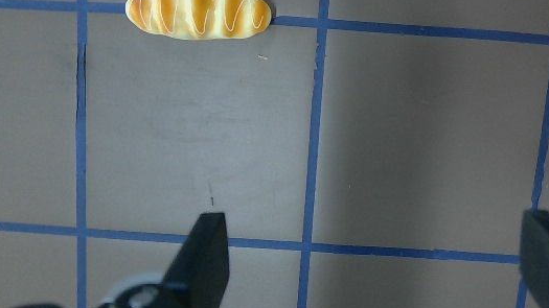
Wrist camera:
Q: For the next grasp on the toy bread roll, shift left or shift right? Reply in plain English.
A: To line up with the toy bread roll, the gripper must shift left.
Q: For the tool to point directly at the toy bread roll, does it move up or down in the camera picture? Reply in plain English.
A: From the wrist cam's viewpoint, getting the tool on the toy bread roll means going up.
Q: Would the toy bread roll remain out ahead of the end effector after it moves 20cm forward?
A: Yes.
